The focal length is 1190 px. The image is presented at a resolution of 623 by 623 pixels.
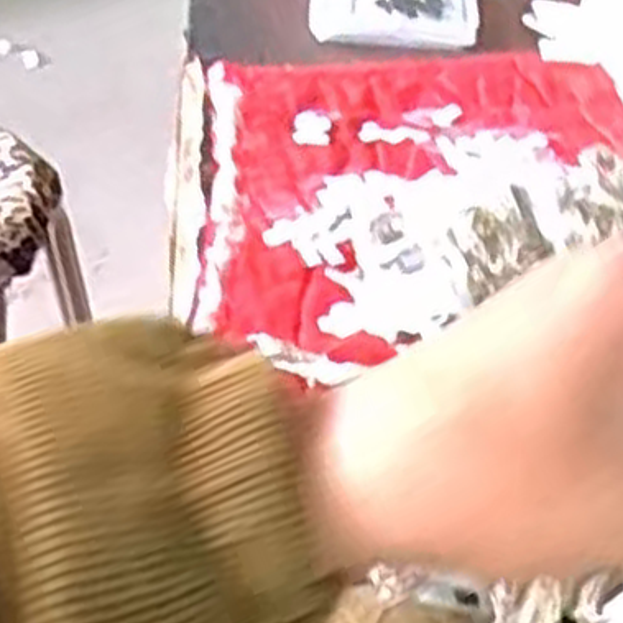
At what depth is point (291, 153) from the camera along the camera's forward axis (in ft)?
1.901

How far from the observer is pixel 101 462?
244 mm

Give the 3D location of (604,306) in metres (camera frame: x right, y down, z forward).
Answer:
(0.060, -0.001, 0.240)

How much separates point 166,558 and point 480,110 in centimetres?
42.0

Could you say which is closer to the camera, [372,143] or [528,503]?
[528,503]

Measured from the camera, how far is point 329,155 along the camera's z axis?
583 millimetres

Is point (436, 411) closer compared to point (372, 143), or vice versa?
point (436, 411)

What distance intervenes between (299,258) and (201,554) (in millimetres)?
283

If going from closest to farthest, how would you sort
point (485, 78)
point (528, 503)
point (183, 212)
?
point (528, 503), point (183, 212), point (485, 78)

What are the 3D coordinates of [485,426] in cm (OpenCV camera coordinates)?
(3.5, 2.3, 23.6)

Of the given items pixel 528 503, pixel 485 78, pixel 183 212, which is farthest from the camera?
pixel 485 78

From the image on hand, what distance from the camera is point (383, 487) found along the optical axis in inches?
9.32

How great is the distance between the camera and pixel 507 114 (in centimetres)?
61.1

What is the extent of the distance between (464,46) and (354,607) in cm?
38.3

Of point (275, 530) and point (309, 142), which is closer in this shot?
point (275, 530)

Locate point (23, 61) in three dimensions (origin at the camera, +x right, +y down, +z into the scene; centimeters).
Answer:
(-49.1, -42.8, 208.5)

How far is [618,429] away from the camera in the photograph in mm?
237

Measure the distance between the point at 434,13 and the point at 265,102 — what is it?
13.0 cm

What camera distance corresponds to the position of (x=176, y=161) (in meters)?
0.582

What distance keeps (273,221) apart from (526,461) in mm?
310

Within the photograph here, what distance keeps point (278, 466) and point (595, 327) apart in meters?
0.070

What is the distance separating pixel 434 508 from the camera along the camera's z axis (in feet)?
0.772

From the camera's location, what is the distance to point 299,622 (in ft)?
0.814
